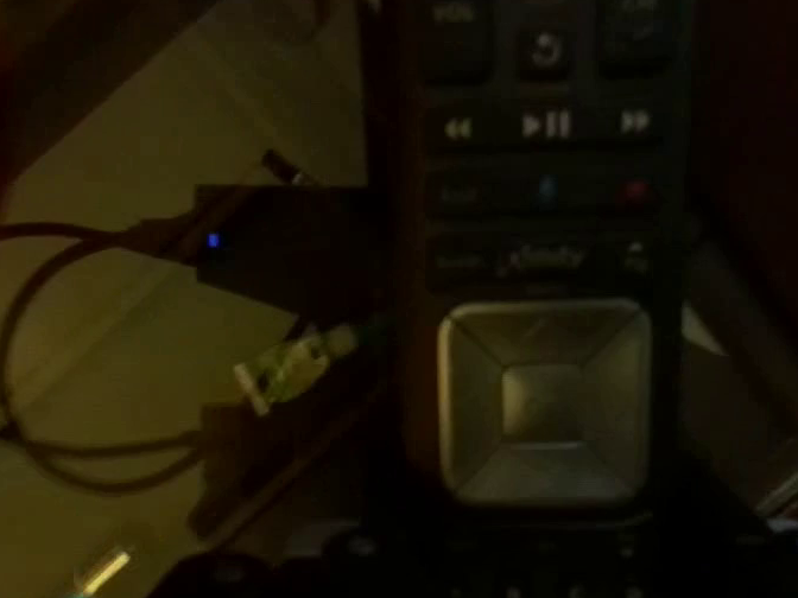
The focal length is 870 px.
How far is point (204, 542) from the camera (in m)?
0.262
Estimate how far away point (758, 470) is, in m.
0.191
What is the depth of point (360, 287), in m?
0.254
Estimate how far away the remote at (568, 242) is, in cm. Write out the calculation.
Physical size ≈ 4.5 cm
Edge pixels: (396, 242), (684, 242)
Size in pixels = 684 - 396 = 288 px
Depth = focal length * physical size / size in pixels = 870 * 4.5 / 288 = 13.6 cm
